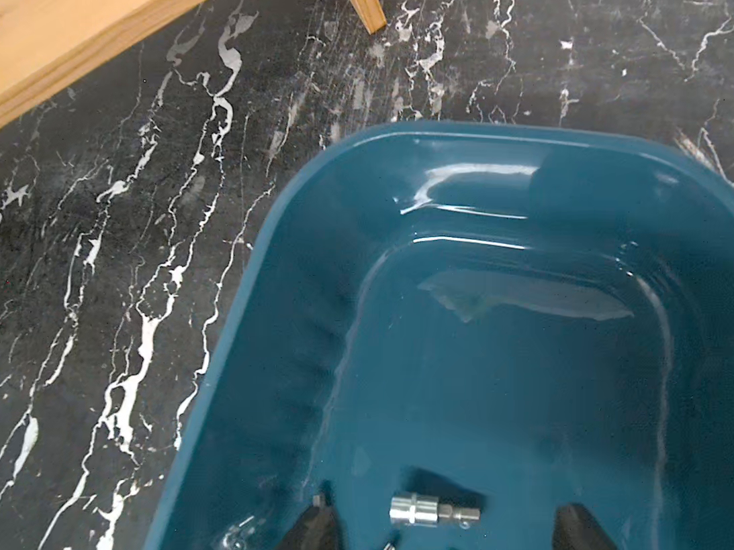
Input: I need to know: is the dark teal storage box near (252, 351) over 20 centimetres from the camera? Write 1 for yes and 0 for no.
Output: 0
Input: Pixel (697, 54) is how far from the camera? Tell me briefly.
Output: Looks like 19.7 centimetres.
Input: Distance of pixel (207, 52) from the lens? Tell me briefly.
Output: Maybe 33.2 centimetres.
Input: how far away is pixel (493, 113) from the camera in this shot
Tell me briefly.
Output: Roughly 23.0 centimetres.
Input: Find the difference in distance from the camera, pixel (629, 163) versus pixel (307, 534). Tell me briefly.
Output: It's 5.2 centimetres deeper.
Input: Straight-line distance, pixel (307, 534) to the dark teal storage box near (252, 351)? Tell me briefly.
Output: It comes to 9.3 centimetres.
Input: Find the distance between pixel (109, 140) and the camera. Tell me briefly.
Output: Around 33.7 centimetres.
Input: camera to pixel (479, 282) distance pls
Tell me briefly.
Output: Approximately 20.1 centimetres.
